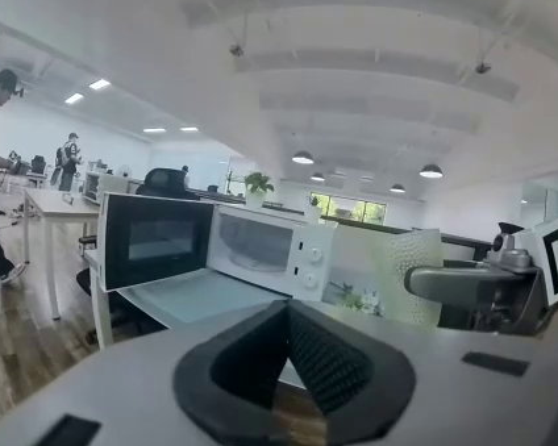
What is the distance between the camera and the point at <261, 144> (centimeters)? about 525 cm
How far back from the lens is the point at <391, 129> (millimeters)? about 3822 mm
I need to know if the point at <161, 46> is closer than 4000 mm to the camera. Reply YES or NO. YES
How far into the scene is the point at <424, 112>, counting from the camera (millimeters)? about 3052 mm
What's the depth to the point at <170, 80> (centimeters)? about 241 cm
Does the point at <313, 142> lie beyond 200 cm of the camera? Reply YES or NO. YES
